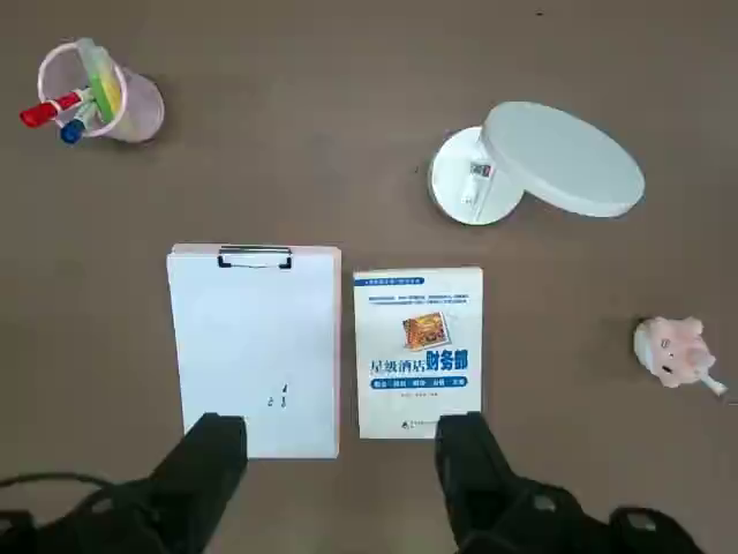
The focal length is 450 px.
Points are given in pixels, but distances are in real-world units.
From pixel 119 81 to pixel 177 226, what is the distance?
0.180 metres

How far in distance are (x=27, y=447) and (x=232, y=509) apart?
0.308 meters

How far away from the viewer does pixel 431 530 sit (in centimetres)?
68.1

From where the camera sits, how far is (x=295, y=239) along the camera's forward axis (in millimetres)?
586

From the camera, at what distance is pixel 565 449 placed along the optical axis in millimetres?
655

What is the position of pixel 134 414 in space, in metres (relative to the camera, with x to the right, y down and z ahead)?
(-0.341, 0.191, 0.634)

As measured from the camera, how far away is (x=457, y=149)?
53.1 cm

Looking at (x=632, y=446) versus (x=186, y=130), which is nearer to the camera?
(x=186, y=130)

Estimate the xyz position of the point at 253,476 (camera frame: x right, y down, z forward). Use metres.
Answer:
(-0.176, 0.287, 0.656)

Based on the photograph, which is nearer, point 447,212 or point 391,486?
point 447,212

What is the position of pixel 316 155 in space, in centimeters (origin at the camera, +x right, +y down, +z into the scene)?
(-7.1, -16.0, 56.4)

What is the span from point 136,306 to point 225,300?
0.124m

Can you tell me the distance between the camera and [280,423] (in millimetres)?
636

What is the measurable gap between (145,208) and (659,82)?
0.669 m

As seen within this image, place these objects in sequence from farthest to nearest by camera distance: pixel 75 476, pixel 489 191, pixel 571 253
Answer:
pixel 75 476 → pixel 571 253 → pixel 489 191

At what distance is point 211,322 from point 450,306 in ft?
1.054

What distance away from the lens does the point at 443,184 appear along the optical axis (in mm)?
539

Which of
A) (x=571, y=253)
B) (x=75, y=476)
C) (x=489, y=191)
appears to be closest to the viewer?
(x=489, y=191)

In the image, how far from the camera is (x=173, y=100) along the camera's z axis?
549 millimetres

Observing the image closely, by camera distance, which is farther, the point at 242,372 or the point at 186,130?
the point at 242,372

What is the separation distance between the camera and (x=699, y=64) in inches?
21.57

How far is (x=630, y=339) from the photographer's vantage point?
622 mm

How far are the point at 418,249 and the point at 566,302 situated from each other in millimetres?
219
